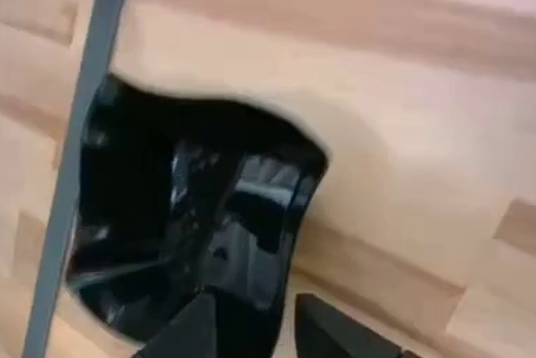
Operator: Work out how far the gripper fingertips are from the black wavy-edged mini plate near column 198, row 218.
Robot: 6.0 cm
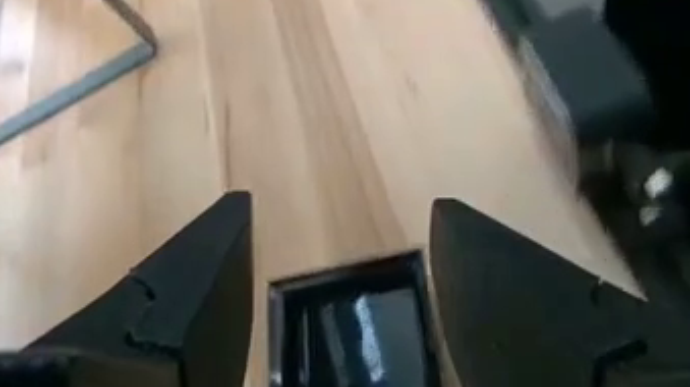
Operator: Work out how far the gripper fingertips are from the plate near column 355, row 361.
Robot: 13.8 cm
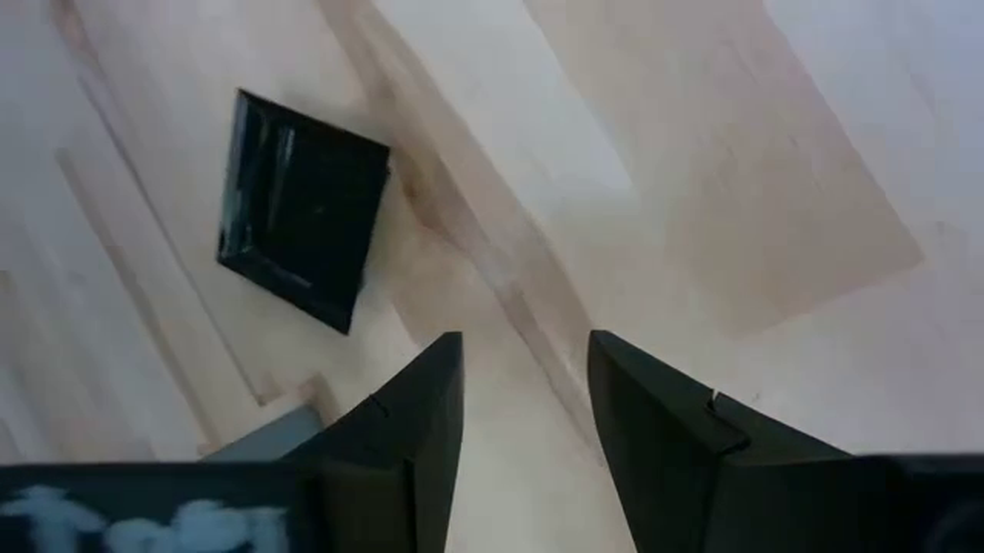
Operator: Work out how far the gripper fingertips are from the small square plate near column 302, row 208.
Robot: 11.0 cm
